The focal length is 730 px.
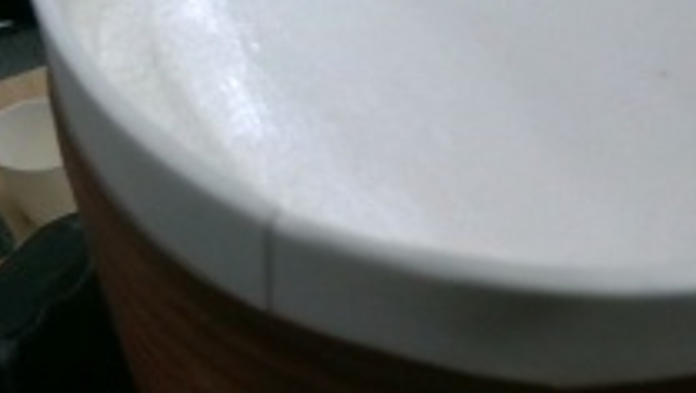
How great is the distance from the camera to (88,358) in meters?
0.08

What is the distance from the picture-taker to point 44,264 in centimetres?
7.8

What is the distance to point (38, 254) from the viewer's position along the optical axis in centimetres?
8.0

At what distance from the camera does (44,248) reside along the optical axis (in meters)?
0.08

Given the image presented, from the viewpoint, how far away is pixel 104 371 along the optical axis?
0.263ft

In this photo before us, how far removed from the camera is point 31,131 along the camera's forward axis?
556 mm

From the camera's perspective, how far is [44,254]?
0.263 feet
